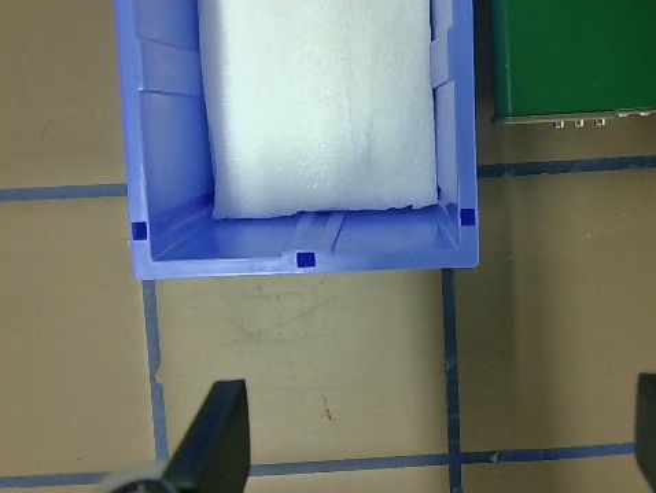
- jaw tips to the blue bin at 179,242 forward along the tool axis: 25 cm
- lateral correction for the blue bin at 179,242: Left
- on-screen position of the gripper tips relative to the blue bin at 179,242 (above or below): Below
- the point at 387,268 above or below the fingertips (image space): Above
